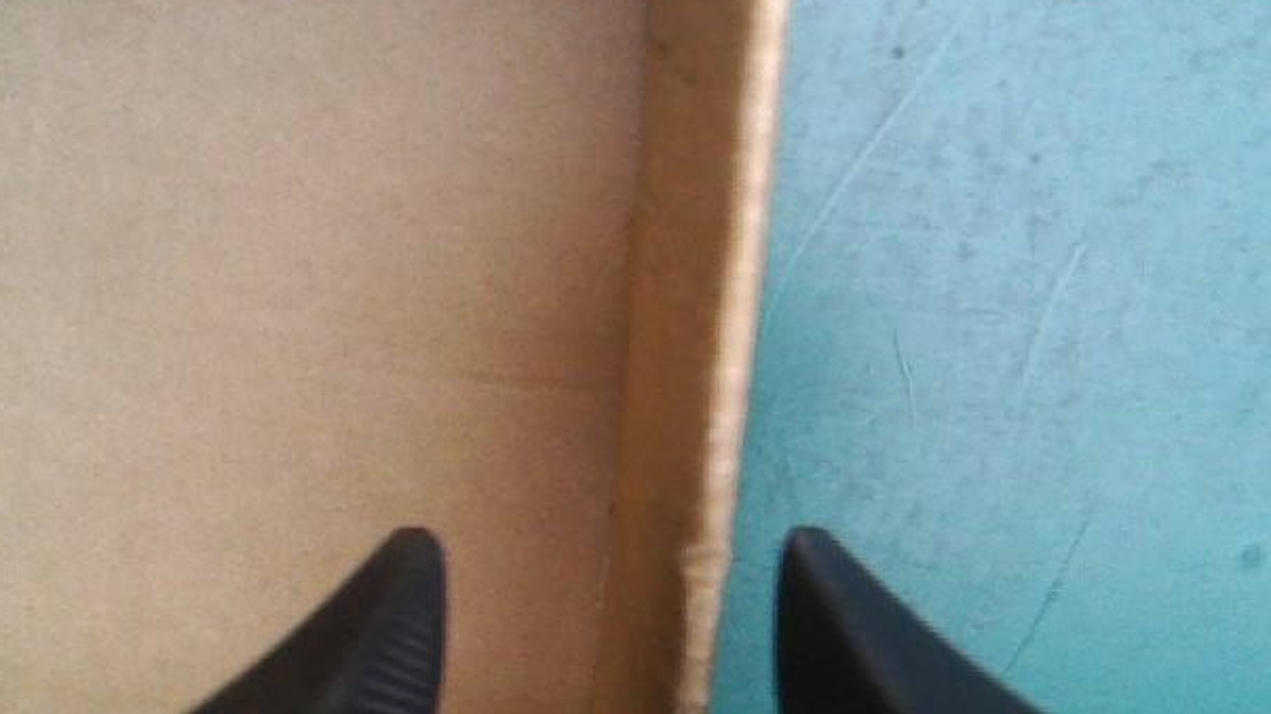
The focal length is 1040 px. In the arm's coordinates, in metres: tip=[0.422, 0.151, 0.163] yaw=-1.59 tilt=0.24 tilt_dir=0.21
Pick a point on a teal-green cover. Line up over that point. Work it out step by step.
Teal-green cover: at (1010, 393)
Where the gripper would land: (621, 453)
Offset right in the image ≈ 0.072 m
Offset up in the image ≈ 0.012 m
Image right, in the arm's axes = (cos(yaw), sin(yaw)) = (cos(-1.59), sin(-1.59)) = (-0.019, -1.000)
Image up, in the arm's axes = (-sin(yaw), cos(yaw)) = (1.000, -0.019)
Move = offset right * image right + offset up * image up = 0.072 * (-0.019, -1.000) + 0.012 * (1.000, -0.019) = (0.011, -0.072) m
New position = tip + move = (0.422, 0.151) + (0.011, -0.072) = (0.433, 0.079) m
Distance to move = sqrt(0.011^2 + (-0.072)^2) = 0.073 m
Lined up already (within 0.02 m)? 0.073 >= 0.02, so no
